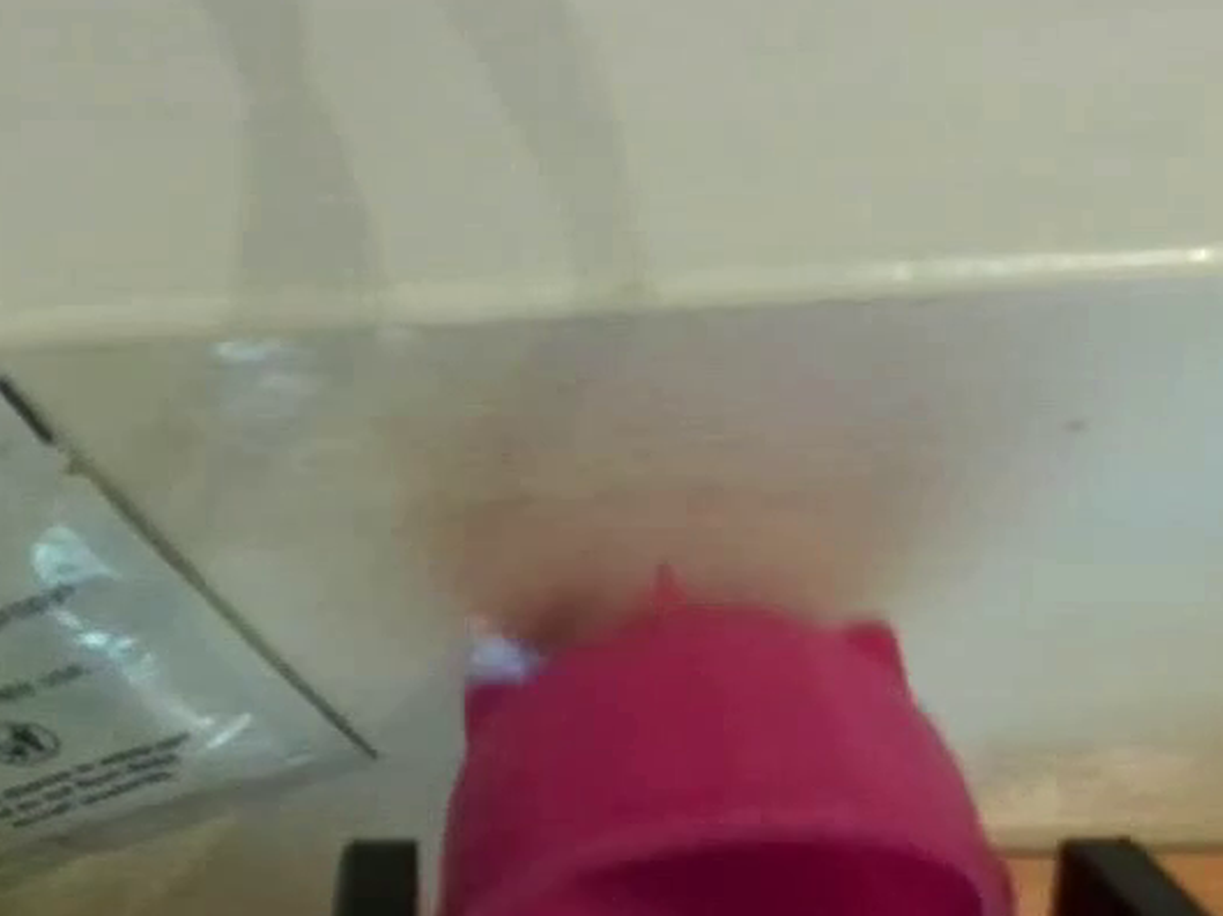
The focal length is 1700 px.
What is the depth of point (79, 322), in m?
0.148
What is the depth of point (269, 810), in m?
0.219
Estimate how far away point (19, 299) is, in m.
0.148
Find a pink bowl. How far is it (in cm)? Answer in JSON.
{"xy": [720, 875], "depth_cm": 20.2}
